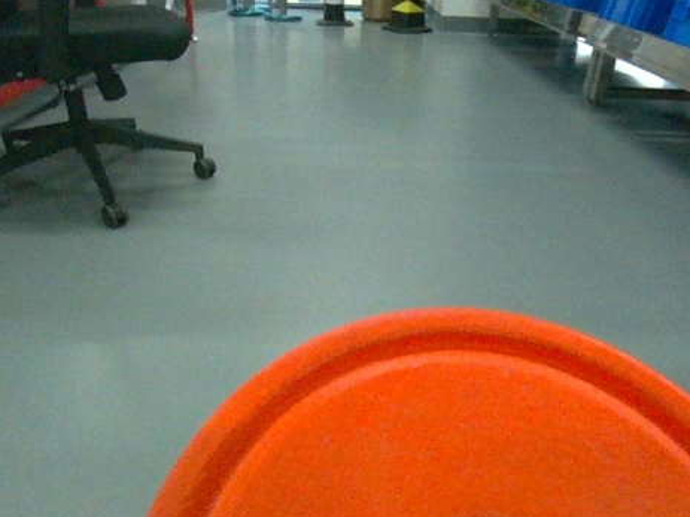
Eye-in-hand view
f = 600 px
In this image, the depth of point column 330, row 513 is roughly 83 mm.
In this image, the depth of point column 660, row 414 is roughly 80 mm.
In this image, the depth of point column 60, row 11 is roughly 1281 mm.
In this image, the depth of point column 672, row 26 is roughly 1839 mm.
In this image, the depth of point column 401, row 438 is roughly 85 mm.
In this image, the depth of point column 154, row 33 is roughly 1407 mm.
